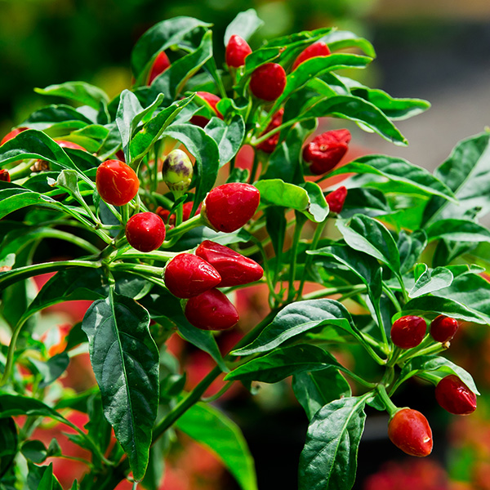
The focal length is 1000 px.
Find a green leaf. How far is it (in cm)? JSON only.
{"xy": [126, 371], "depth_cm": 31.7}
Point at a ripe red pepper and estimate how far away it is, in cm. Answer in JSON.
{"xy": [229, 264], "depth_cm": 32.9}
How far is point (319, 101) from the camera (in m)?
0.369
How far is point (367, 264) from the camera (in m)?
0.352
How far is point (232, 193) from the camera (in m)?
0.326
